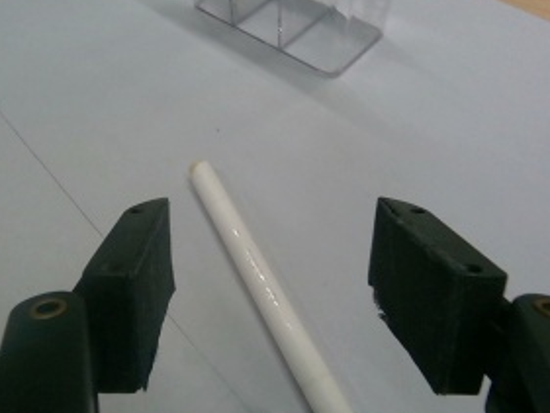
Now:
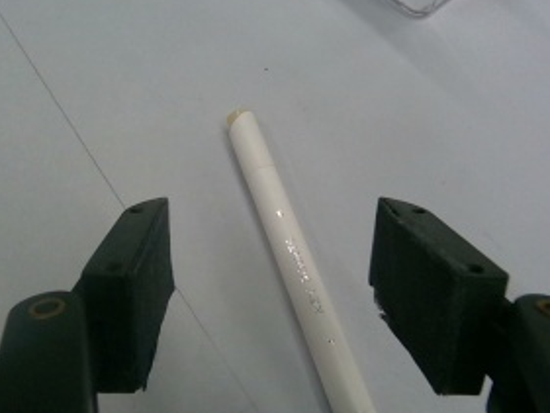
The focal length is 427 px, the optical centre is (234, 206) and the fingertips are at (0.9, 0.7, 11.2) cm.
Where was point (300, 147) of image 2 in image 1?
[250, 184]
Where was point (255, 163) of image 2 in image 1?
[213, 197]
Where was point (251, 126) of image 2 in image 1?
[208, 171]
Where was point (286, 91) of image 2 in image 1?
[235, 143]
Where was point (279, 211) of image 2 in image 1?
[235, 231]
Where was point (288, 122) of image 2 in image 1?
[239, 166]
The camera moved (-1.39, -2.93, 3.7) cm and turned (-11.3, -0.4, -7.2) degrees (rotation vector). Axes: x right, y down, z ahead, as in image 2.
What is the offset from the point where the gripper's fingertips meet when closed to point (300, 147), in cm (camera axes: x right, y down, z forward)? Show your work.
Same point in image 1: (250, 184)
Lens distortion: small
Corrected for the turn = (250, 184) rotated by (11.3, 0.4, 7.2) degrees = (262, 100)
Shift in y = 100 − 147 = -47 px
Pixels from centre = 100 − 206 = -106 px
Depth = (focal length × move down − pixels from centre × move ahead) ÷ shift = (427 × (-2.93) − (-106) × 3.7) ÷ (-47) = (-1251.11 − (-392.2)) ÷ (-47) = -858.91 ÷ (-47) = 18.3 cm
Right of the camera = (x − centre x) × depth ÷ focal length = (300 − 234) × 18.3 ÷ 427 = 2.8 cm
Down from the camera = (y − centre y) × depth ÷ focal length = (147 − 206) × 18.3 ÷ 427 = -2.5 cm
Offset = (right, down, depth) − fingertips = (2.8, -2.5, 18.3) − (0.9, 0.7, 11.2) = (1.9, -3.2, 7.1) cm
Between the fingers? no
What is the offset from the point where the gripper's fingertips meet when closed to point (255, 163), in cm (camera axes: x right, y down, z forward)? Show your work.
Same point in image 1: (213, 197)
Lens distortion: small
Corrected for the turn = (213, 197) rotated by (11.3, 0.4, 7.2) degrees = (222, 109)
Shift in y = 109 − 163 = -54 px
Pixels from centre = 109 − 206 = -97 px
Depth = (focal length × move down − pixels from centre × move ahead) ÷ shift = (427 × (-2.93) − (-97) × 3.7) ÷ (-54) = (-1251.11 − (-358.9)) ÷ (-54) = -892.21 ÷ (-54) = 16.5 cm
Right of the camera = (x − centre x) × depth ÷ focal length = (255 − 234) × 16.5 ÷ 427 = 0.8 cm
Down from the camera = (y − centre y) × depth ÷ focal length = (163 − 206) × 16.5 ÷ 427 = -1.7 cm
Offset = (right, down, depth) − fingertips = (0.8, -1.7, 16.5) − (0.9, 0.7, 11.2) = (-0.1, -2.4, 5.3) cm
Between the fingers? no
